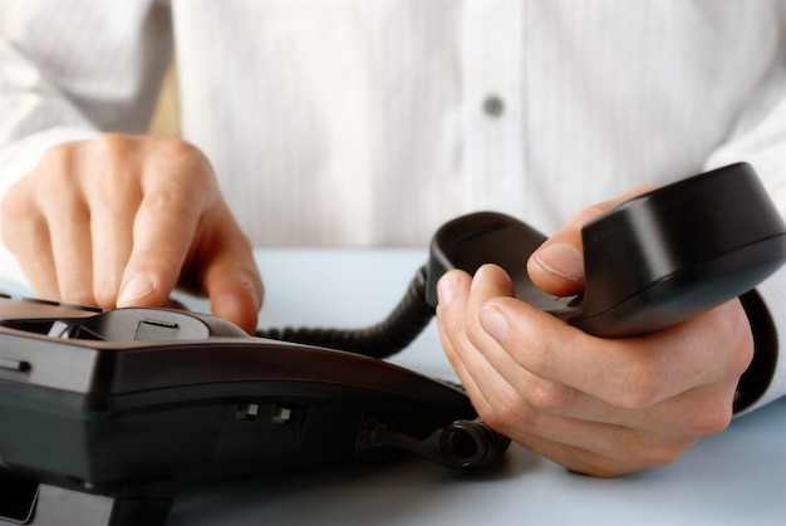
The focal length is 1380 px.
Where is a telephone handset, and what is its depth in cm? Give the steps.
Pixel: (639, 254)
Edge pixels: (428, 274), (785, 239)
Span in the image = √((785 - 428)² + (274 - 239)²) = 359 px
True span ≈ 12.5 cm
Depth = focal length · true span / span in the image = 1380 · 12.5 / 359 = 48.1 cm
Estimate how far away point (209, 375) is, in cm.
49.5
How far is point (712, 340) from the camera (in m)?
0.528
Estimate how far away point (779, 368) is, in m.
0.636
